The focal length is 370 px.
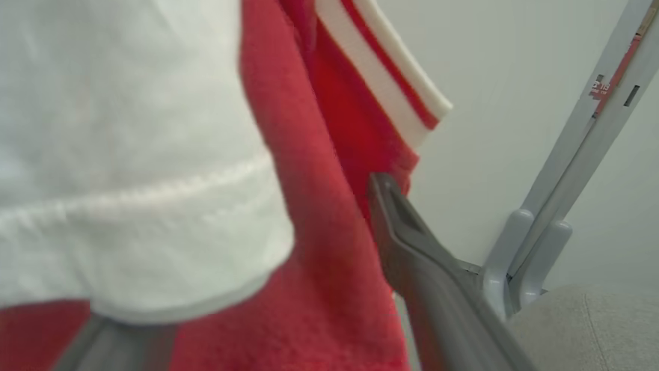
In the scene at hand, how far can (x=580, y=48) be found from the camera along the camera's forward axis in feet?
1.931

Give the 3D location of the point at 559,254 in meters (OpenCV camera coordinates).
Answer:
(0.421, 0.126, 0.744)

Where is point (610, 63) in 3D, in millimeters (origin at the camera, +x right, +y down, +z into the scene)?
(427, -188, 591)

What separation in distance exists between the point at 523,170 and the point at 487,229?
0.138 meters

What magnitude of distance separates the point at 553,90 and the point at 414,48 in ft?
0.753

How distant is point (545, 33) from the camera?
0.589 metres

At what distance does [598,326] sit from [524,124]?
37.2cm

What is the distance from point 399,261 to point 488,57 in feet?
2.069

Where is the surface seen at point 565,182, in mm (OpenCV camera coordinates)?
(410, -8, 694)

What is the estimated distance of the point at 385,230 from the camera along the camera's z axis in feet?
0.305

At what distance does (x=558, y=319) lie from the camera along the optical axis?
41.8 cm

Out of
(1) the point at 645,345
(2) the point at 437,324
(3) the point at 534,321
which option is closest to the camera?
(2) the point at 437,324

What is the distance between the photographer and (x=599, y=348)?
1.197 ft

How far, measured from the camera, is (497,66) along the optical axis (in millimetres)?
627

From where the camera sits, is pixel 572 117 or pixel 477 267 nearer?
pixel 572 117

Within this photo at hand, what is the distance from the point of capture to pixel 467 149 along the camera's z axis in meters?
0.704

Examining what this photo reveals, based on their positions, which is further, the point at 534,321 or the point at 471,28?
the point at 471,28

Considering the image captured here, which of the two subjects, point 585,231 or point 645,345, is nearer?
point 645,345

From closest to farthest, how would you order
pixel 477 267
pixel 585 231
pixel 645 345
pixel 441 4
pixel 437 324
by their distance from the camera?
pixel 437 324 → pixel 645 345 → pixel 441 4 → pixel 585 231 → pixel 477 267

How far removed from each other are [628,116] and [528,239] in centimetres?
26.7

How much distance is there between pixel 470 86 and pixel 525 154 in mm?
155

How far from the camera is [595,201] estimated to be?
0.692 meters

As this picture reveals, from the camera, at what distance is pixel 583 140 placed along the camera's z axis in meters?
0.657
